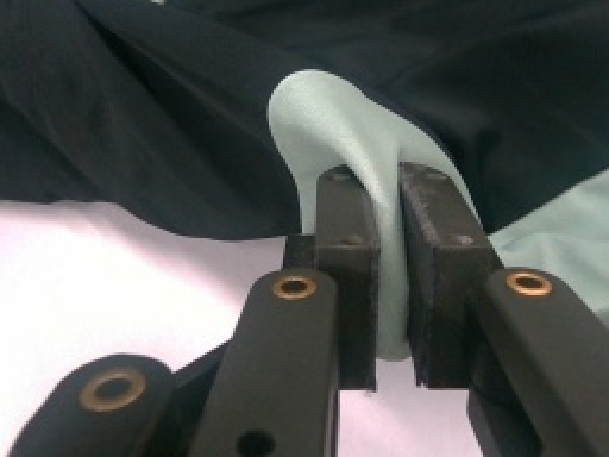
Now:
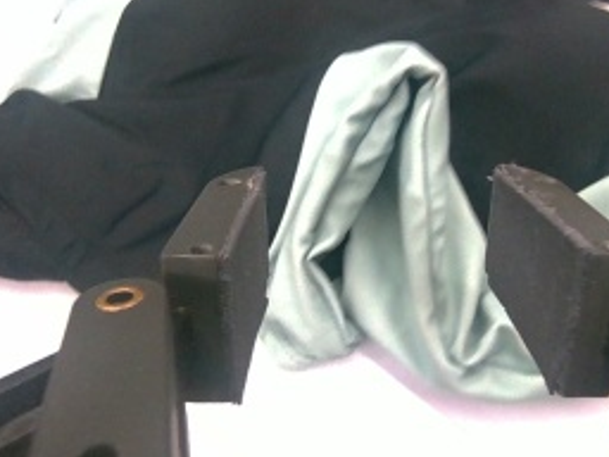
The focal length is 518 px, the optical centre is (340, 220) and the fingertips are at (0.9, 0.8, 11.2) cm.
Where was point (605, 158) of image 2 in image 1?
out of view
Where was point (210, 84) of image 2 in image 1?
[279, 20]
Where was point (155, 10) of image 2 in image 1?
out of view
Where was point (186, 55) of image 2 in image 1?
out of view
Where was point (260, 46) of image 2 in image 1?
out of view
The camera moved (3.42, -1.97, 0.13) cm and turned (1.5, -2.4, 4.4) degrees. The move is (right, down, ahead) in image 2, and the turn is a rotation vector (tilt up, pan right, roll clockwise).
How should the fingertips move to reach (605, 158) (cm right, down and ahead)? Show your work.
In image 1: out of view, so can't triangulate
Depth by eye ≈ 16.0 cm
Right of the camera = (x − centre x) × depth / focal length = (605 − 340) × 16.0 / 518 = 8.2 cm
Down from the camera = (y − centre y) × depth / focal length = (158 − 220) × 16.0 / 518 = -1.9 cm
From the fingertips = (right, down, depth) − fingertips = (8.2, -1.9, 16.0) − (0.9, 0.8, 11.2) = (7.3, -2.7, 4.8) cm
If I closed now, would that point be between the fingertips? no
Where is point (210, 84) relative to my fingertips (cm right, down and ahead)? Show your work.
In image 1: (279, 20)
Lens distortion: small
With the camera's turn undone = (279, 20) rotated by (-1.5, 2.4, -4.4) degrees = (287, 41)
Parallax in x = 287 − 210 = 77 px
Pixels from centre = 287 − 340 = -53 px
Depth = (focal length × move right − pixels from centre × move ahead) / parallax = (518 × 3.42 − (-53) × 0.13) / 77 = (1771.56 − (-6.89)) / 77 = 1778.45 / 77 = 23.1 cm
Right of the camera = (x − centre x) × depth / focal length = (210 − 340) × 23.1 / 518 = -5.8 cm
Down from the camera = (y − centre y) × depth / focal length = (84 − 220) × 23.1 / 518 = -6.1 cm
From the fingertips = (right, down, depth) − fingertips = (-5.8, -6.1, 23.1) − (0.9, 0.8, 11.2) = (-6.7, -6.9, 11.9) cm
If I closed now, would that point be between the fingertips? no
